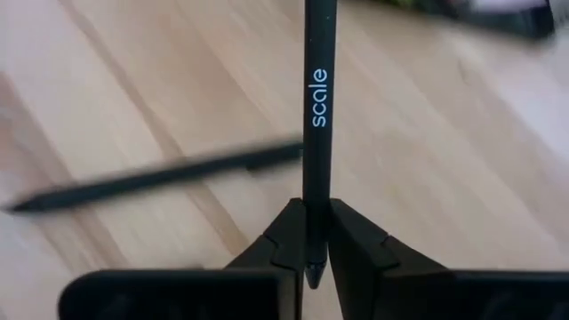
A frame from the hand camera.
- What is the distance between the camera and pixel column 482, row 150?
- 181 millimetres
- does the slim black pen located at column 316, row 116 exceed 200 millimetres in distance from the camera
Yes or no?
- no
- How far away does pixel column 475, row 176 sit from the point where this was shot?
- 174 millimetres
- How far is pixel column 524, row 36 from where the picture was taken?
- 210 millimetres
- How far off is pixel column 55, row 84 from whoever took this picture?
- 145 millimetres
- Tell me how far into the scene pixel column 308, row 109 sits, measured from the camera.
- 90 millimetres
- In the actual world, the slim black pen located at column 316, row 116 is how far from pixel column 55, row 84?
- 141 millimetres
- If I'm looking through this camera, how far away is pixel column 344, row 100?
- 173 millimetres
